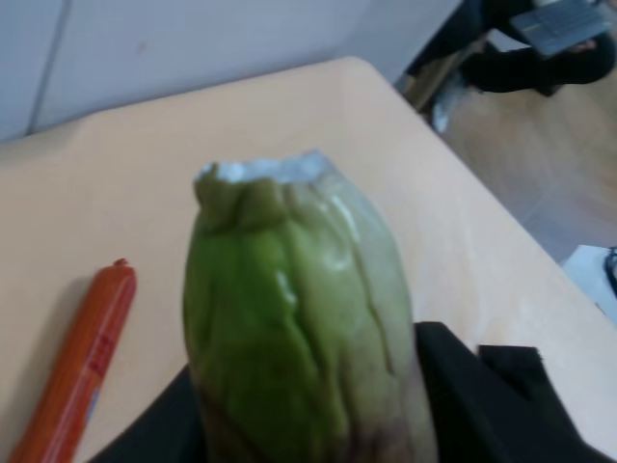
Question: Along the viewing direction, how far away is the spot at column 484, row 339, in meters? Just the number.
Answer: 0.533

Question: Estimate the camera's range to the spot at column 22, row 244. In meters, please. Just the number.
Answer: 0.358

Question: Estimate the distance between the camera and the spot at column 133, row 352. In meters, please. Just the number.
Answer: 0.354

Question: If I'm looking through this camera, how far away is the spot at column 474, row 154, in meters? Just the number.
Answer: 2.194

Question: how far away is the spot at column 462, row 248 from the camera in this shot
In meters, please. Just the number.
Answer: 0.601

Question: Find the depth of the spot at column 115, row 111. In meters, please. Just the number.
Answer: 0.461

Question: I'm wondering how far the spot at column 115, row 111 is from the spot at column 515, row 447. In meters, please. Just the number.
Answer: 0.442

